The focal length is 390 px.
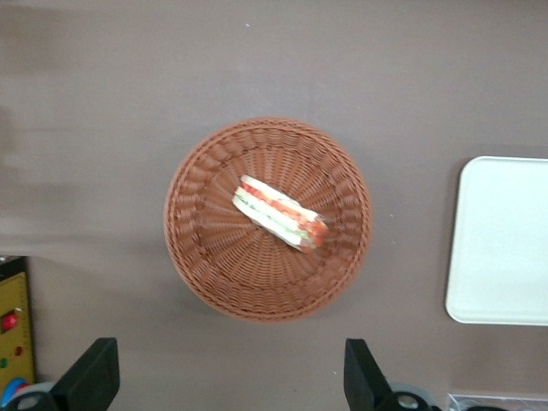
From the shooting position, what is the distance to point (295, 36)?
0.575 metres

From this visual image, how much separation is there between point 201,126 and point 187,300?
268mm

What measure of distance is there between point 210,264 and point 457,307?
401 millimetres

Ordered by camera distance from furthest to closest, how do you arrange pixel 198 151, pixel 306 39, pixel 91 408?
pixel 306 39, pixel 198 151, pixel 91 408

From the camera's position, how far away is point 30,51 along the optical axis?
0.554 m

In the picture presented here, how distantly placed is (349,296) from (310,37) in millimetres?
398

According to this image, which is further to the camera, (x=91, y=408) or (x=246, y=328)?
(x=246, y=328)

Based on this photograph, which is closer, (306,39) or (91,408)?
(91,408)

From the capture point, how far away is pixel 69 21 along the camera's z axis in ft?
1.819

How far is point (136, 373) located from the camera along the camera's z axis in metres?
0.601

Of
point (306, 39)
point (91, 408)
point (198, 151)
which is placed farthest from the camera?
point (306, 39)

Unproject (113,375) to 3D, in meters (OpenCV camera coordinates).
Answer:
(-0.061, 0.065, 0.142)

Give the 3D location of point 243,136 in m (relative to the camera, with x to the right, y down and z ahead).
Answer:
(-0.044, -0.096, 0.549)

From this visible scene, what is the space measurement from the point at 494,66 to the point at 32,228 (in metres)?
0.739

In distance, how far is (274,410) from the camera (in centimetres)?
62.0

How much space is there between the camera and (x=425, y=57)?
1.925 feet

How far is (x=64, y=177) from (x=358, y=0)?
0.508 m

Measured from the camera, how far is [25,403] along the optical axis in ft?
0.327

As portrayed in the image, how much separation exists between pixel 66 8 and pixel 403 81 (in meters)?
0.501

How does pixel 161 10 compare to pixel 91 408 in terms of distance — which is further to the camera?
pixel 161 10

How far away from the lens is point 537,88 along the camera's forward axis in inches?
23.51

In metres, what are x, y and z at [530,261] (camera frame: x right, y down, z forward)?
(0.408, 0.089, 0.618)

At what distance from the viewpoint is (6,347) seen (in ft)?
1.650
